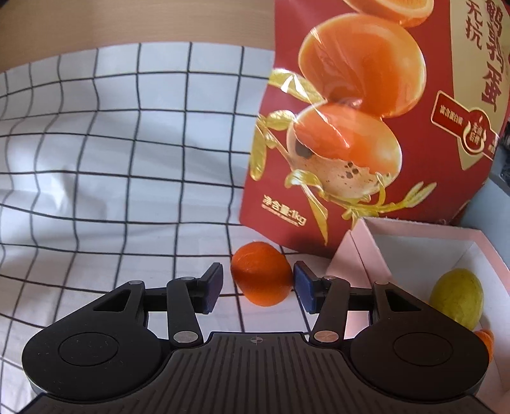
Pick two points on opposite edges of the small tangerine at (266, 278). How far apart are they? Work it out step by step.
Real size ≈ 4.2 cm
Edge pixels: (243, 245), (282, 301)
Size in pixels = √((282 - 243)² + (301 - 245)²) = 68 px
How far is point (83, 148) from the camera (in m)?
0.161
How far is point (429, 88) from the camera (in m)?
0.115
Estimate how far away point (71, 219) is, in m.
0.155
